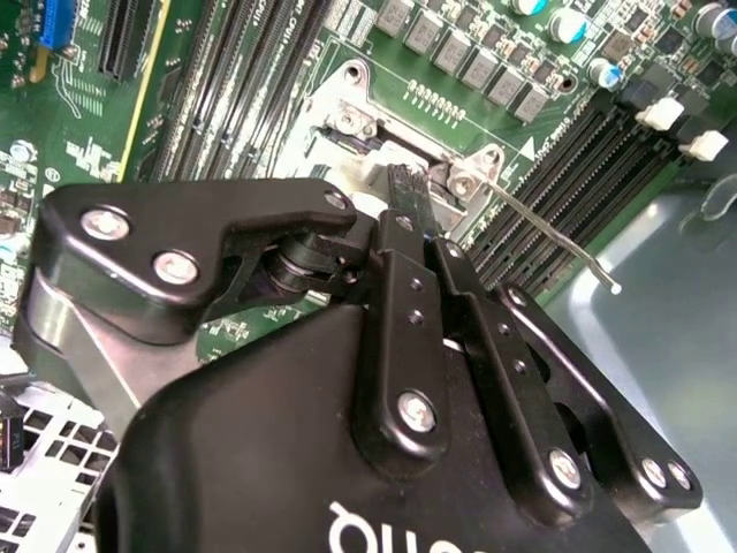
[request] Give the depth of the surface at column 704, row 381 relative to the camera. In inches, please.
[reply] 5.2 in.
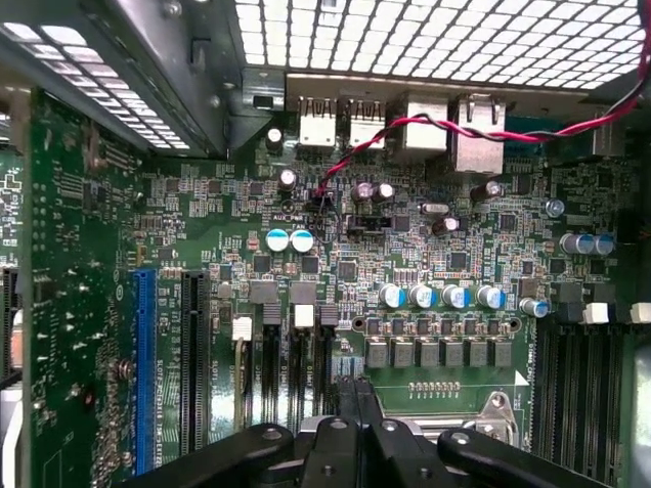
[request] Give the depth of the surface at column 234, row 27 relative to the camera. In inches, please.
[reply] 3.9 in.
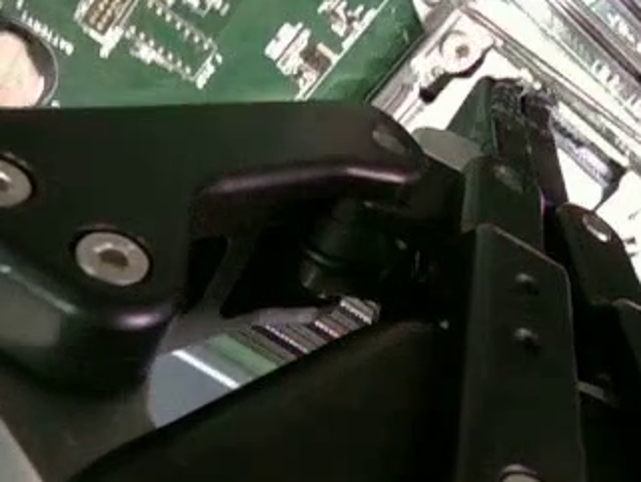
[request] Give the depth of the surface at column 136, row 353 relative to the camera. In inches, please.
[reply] 3.1 in.
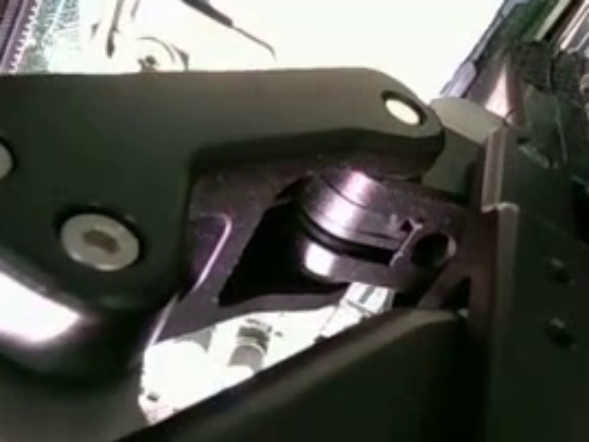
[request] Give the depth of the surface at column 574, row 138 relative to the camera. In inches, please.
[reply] 5.3 in.
